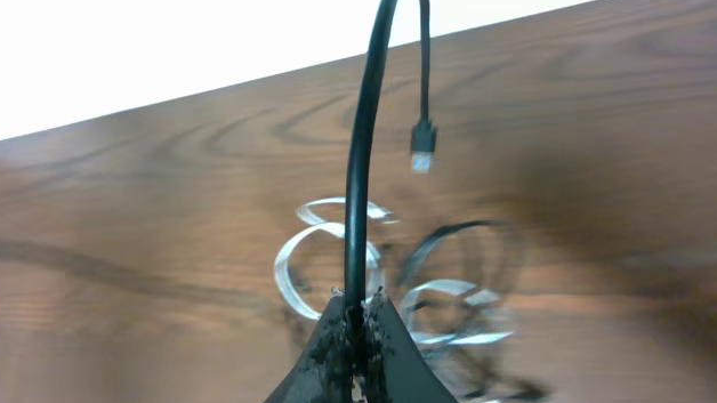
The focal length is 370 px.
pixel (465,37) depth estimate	45.6 centimetres
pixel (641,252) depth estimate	31.6 centimetres
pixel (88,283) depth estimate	49.2 centimetres
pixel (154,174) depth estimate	53.5 centimetres
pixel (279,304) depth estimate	39.8 centimetres
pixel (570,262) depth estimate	33.0 centimetres
